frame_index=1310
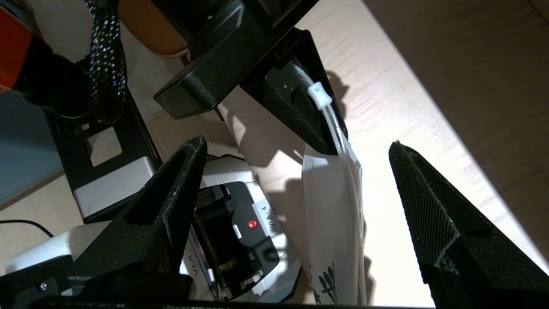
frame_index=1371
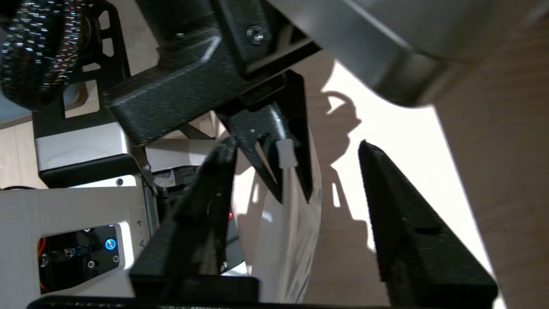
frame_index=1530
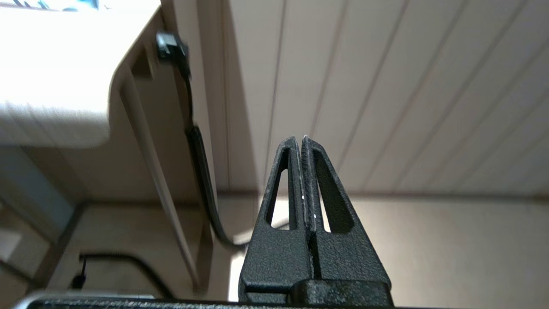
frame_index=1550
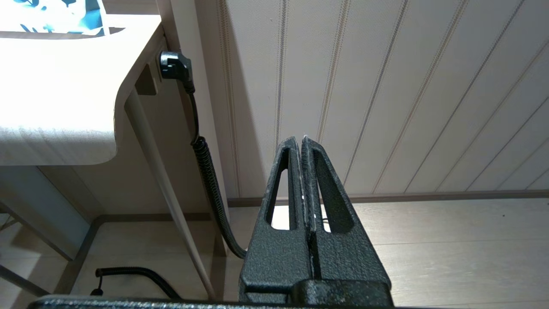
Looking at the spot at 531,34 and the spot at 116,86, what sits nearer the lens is the spot at 116,86.
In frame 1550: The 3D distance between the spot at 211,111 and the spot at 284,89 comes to 199 mm.
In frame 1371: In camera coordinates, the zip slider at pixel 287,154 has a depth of 133 mm.
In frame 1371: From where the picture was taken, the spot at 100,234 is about 419 mm away.
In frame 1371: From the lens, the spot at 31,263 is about 221 mm away.
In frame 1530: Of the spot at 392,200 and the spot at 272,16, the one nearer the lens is the spot at 272,16.
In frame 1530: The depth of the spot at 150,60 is 338 mm.
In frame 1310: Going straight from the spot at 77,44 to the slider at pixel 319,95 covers 1584 mm.
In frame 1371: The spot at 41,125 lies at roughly 432 mm from the camera.
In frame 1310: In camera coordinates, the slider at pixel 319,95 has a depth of 150 mm.
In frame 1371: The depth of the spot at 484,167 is 245 mm.
